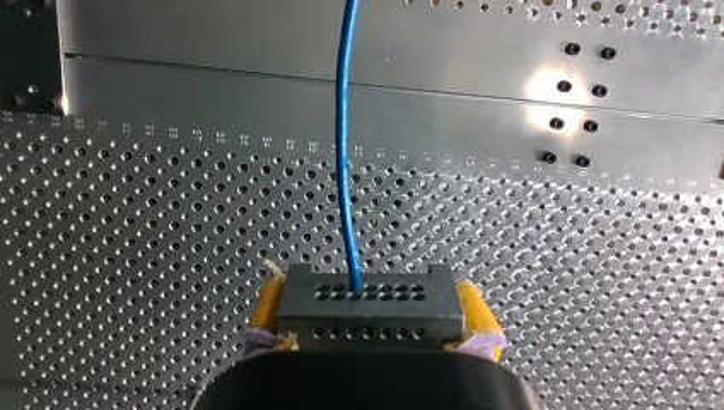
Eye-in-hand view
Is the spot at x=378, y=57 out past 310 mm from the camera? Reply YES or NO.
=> YES
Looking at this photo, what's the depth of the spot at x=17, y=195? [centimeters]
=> The depth is 45.8 cm.
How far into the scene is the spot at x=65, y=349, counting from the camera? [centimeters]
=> Close to 50.7 cm.
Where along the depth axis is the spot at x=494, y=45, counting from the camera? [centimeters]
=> Maybe 42.3 cm.
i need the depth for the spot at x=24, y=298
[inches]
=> It's about 19.3 in away.
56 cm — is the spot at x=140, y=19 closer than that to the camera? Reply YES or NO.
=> YES
